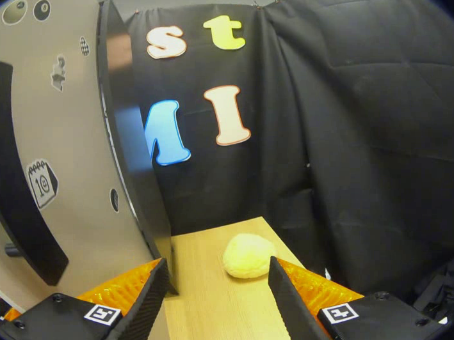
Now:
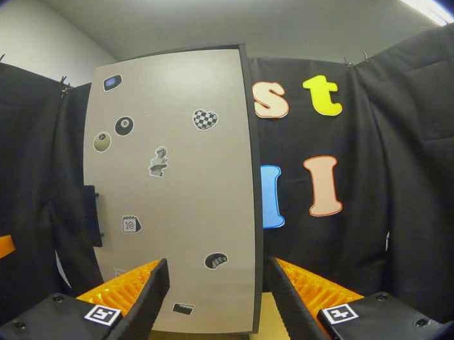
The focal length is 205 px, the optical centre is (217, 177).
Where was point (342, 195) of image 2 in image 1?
[249, 122]
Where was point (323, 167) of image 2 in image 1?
[224, 97]
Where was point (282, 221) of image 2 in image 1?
[188, 154]
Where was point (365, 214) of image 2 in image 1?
[279, 141]
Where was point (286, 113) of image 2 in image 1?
[184, 51]
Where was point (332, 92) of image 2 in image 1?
[234, 29]
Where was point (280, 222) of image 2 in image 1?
[186, 155]
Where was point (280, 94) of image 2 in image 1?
[178, 35]
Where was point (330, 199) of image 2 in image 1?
[236, 127]
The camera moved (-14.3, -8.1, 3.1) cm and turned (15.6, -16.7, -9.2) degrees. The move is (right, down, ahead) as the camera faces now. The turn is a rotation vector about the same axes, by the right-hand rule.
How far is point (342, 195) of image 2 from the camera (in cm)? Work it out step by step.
In image 1: (249, 122)
Lens distortion: too large to triangulate
Estimated depth: about 79.5 cm
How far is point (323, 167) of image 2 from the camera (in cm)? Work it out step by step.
In image 1: (224, 97)
Lens distortion: too large to triangulate
Estimated depth: about 82.3 cm
